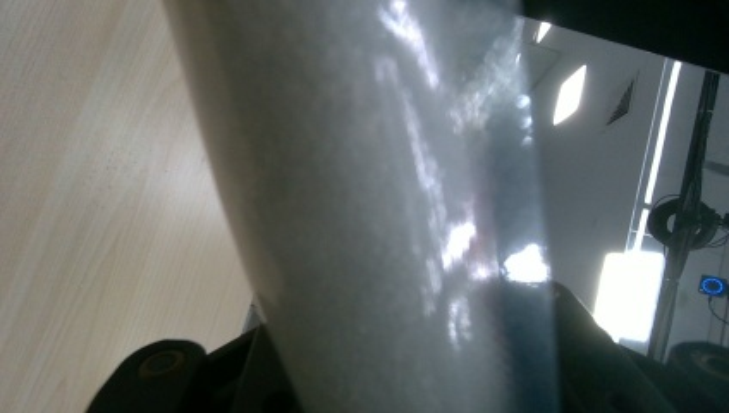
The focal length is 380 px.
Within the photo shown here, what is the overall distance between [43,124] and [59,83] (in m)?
0.022

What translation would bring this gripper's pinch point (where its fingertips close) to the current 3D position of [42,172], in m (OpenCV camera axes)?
(-0.175, -0.024, 0.080)

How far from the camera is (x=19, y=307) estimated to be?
0.201 meters

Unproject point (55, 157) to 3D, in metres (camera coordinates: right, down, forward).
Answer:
(-0.164, -0.026, 0.197)

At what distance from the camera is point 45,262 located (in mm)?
208

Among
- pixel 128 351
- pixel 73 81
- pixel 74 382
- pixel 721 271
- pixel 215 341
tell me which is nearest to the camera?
pixel 73 81

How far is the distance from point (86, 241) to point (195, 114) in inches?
5.23

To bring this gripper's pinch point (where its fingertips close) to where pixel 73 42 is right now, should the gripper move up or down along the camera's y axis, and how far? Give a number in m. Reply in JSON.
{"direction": "up", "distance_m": 0.090}

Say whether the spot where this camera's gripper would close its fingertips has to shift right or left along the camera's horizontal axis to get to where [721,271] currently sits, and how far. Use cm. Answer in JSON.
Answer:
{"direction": "right", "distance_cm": 123.2}

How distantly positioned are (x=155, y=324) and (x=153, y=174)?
151 millimetres

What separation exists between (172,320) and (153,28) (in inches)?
10.86

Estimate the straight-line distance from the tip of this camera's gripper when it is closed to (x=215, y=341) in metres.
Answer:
0.494

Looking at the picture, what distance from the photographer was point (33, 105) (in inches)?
7.01

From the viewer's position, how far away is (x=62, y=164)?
0.662ft

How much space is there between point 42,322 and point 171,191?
128 mm

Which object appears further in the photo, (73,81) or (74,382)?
(74,382)

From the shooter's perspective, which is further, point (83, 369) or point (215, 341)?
point (215, 341)

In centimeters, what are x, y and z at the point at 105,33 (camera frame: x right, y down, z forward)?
(-14.4, -9.7, 20.7)

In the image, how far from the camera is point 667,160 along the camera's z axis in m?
1.463

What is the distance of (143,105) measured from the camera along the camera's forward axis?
252 millimetres

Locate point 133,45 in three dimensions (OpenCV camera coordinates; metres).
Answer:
(-0.142, -0.099, 0.229)

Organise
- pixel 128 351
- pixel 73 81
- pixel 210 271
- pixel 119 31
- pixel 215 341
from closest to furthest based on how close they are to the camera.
pixel 73 81 → pixel 119 31 → pixel 128 351 → pixel 210 271 → pixel 215 341

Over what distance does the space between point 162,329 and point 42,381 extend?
0.433 feet

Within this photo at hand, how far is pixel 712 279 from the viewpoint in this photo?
129.1 centimetres

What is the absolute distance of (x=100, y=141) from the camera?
224 mm

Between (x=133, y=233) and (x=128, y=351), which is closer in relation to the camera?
(x=133, y=233)

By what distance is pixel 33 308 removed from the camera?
0.209 m
